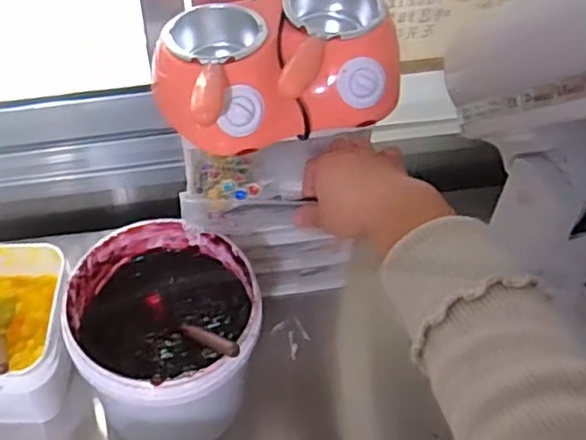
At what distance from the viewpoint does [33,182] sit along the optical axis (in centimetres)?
92.6

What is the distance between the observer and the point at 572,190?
0.671 metres

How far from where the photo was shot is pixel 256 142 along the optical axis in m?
0.625

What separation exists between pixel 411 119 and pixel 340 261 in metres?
0.212

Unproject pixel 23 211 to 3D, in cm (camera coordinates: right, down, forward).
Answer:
(-40.0, -1.3, 92.9)

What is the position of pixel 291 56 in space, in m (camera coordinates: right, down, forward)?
(-0.003, -0.155, 0.612)

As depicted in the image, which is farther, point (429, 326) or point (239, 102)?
point (239, 102)

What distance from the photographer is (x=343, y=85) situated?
2.031 ft

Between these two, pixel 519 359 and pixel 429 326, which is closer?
pixel 519 359

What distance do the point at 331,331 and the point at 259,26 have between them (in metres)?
0.491

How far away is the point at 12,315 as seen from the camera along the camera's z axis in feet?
2.497

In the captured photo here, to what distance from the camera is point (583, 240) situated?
0.718 m

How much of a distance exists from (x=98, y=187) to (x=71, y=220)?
66 millimetres

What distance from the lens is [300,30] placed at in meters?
0.624

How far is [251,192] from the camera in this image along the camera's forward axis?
652 mm

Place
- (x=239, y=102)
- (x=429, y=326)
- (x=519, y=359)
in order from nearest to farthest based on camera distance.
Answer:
1. (x=519, y=359)
2. (x=429, y=326)
3. (x=239, y=102)

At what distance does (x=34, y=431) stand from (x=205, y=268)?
29.0 cm

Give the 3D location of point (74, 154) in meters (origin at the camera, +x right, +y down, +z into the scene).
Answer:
(-0.327, -0.097, 0.937)

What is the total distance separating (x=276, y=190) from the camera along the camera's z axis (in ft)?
2.185

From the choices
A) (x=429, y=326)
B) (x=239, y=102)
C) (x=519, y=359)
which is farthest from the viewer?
(x=239, y=102)

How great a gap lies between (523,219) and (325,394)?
1.288 ft

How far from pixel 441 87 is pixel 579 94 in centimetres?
20.7
